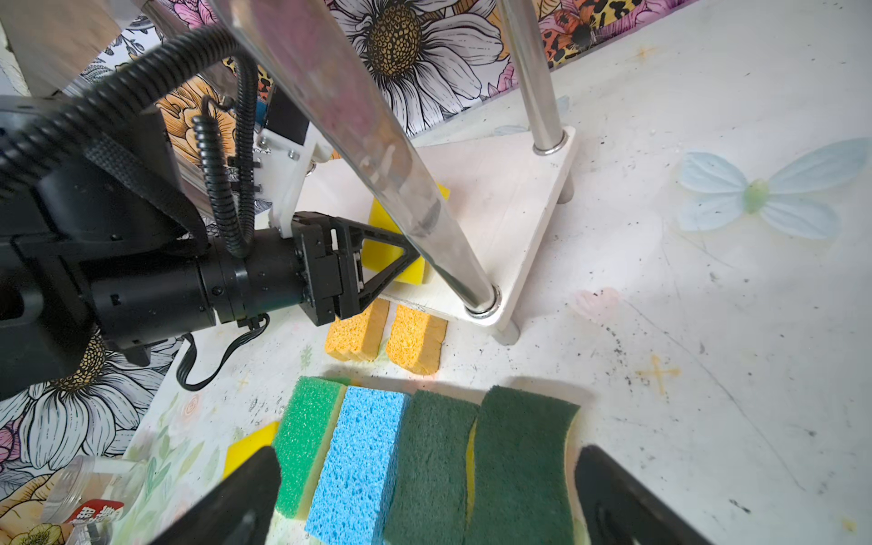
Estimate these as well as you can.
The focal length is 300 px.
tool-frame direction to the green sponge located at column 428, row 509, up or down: Down.
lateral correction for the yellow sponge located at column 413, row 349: Left.
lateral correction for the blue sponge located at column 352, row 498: Left.
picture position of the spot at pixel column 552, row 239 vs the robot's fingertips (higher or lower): Higher.
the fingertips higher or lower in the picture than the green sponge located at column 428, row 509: Higher.
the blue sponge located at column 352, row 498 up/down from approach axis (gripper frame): Down 17.9 centimetres.
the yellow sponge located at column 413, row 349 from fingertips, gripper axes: Left 1.1 centimetres, then down 9.6 centimetres, then forward 18.0 centimetres.
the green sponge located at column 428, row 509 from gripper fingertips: 17.4 centimetres.
